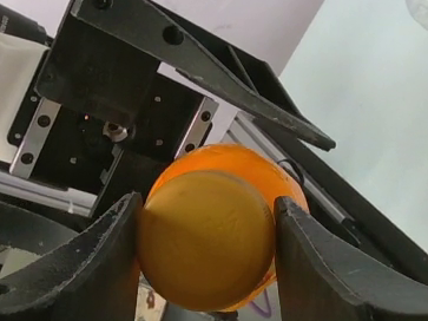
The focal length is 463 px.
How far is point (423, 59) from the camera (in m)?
0.555
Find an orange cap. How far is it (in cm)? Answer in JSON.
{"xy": [205, 237], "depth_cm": 12.4}
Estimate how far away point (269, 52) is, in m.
0.850
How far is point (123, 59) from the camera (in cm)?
21.3
